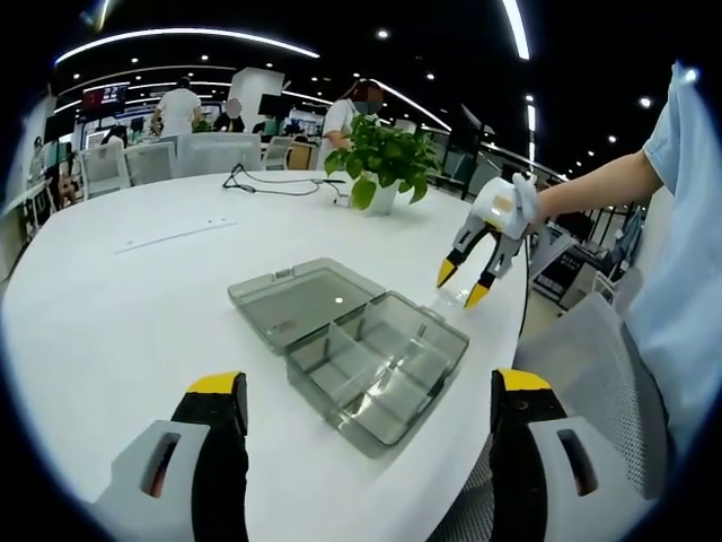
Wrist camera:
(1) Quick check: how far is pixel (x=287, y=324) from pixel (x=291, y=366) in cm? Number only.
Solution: 6.2
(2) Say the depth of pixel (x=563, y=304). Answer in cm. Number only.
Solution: 224.7
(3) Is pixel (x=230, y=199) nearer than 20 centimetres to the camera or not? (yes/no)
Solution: No
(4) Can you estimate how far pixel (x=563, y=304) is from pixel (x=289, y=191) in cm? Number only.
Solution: 322.3
